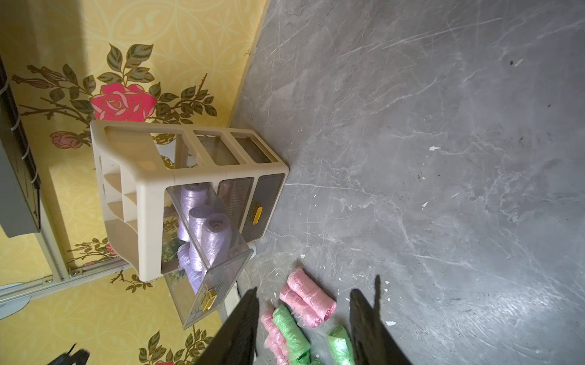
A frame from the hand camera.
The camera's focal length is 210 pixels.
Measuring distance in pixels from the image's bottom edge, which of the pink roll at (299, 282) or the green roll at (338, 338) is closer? The green roll
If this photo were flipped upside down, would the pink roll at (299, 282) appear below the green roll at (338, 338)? Yes
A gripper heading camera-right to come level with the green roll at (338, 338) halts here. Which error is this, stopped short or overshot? Stopped short
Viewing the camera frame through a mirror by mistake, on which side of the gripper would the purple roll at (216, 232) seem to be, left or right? Right
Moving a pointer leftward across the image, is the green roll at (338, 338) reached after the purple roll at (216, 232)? No
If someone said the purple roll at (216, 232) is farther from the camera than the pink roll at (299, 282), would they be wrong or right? Wrong
